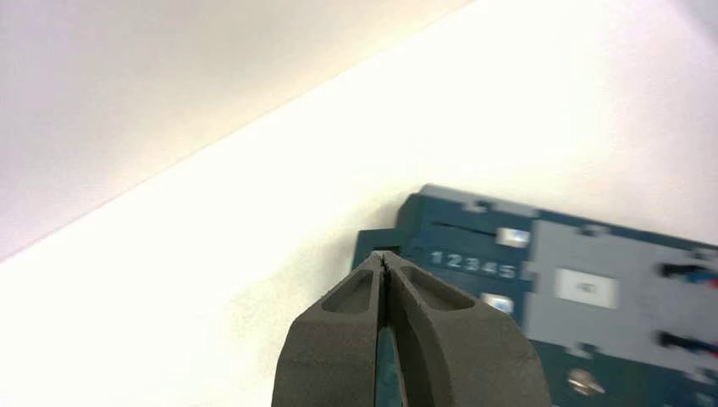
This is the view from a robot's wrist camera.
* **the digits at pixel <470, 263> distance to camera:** 30.1 centimeters
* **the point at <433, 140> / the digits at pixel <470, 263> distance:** 16.7 centimeters
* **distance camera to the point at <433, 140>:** 41.5 centimeters
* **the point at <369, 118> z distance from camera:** 41.7 centimeters
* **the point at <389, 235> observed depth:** 30.3 centimeters
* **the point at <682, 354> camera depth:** 29.3 centimeters
